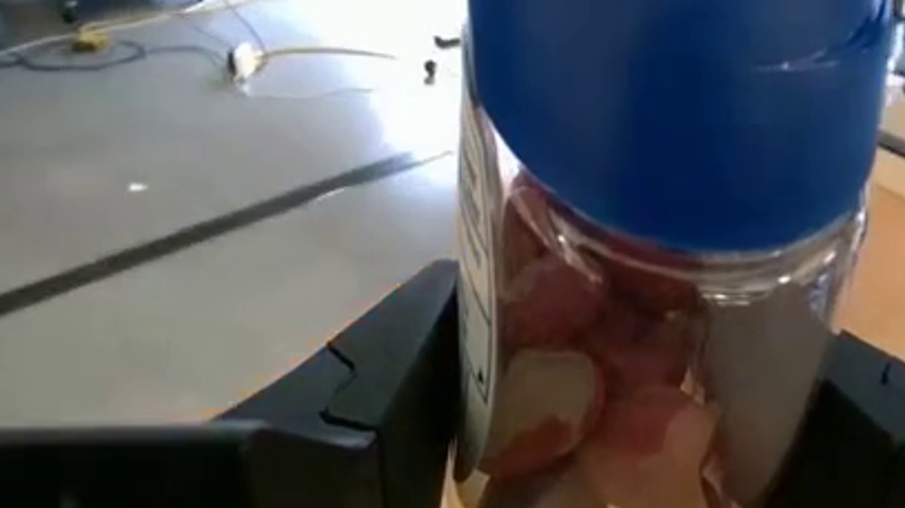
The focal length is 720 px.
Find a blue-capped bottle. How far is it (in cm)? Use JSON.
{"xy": [682, 23], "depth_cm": 6.3}
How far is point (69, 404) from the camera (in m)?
1.274
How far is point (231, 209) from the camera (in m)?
1.834
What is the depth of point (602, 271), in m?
0.069
